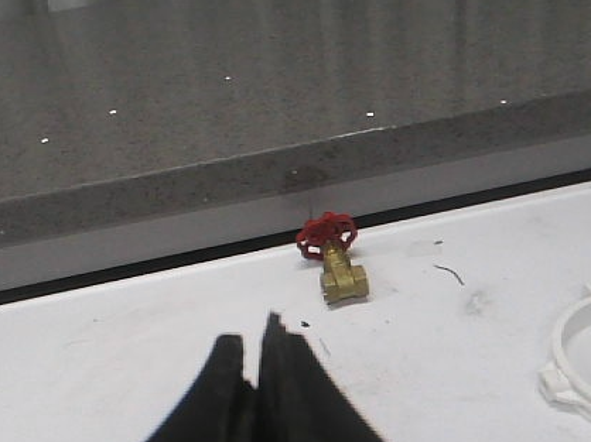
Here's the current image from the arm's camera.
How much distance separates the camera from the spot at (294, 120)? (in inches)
About 24.2 in
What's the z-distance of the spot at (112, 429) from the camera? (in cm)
About 45.4 cm
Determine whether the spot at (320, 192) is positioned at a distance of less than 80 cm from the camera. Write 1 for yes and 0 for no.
1
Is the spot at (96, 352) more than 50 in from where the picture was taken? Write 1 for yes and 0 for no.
0
